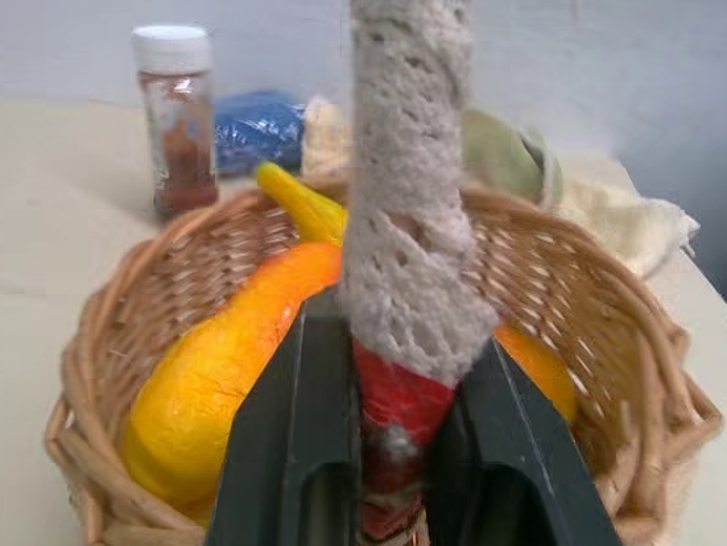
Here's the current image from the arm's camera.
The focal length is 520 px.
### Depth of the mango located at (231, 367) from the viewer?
about 0.164 m

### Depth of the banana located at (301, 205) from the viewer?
about 0.236 m

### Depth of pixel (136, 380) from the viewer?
about 0.187 m

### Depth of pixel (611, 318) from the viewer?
about 0.203 m

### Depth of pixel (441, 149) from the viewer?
about 0.063 m

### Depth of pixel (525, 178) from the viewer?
about 0.466 m

